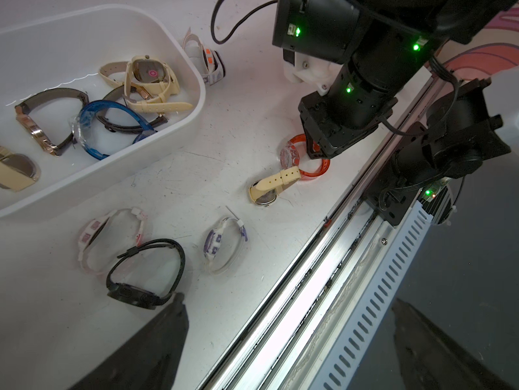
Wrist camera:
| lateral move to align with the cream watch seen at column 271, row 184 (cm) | left by 1.8 |
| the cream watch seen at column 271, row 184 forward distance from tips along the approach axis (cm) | 16.5 |
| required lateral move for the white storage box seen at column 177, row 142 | left |
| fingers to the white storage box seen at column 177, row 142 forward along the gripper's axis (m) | 0.194 |
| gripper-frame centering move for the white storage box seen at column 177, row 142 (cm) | left by 13.0 and up by 2.0 |
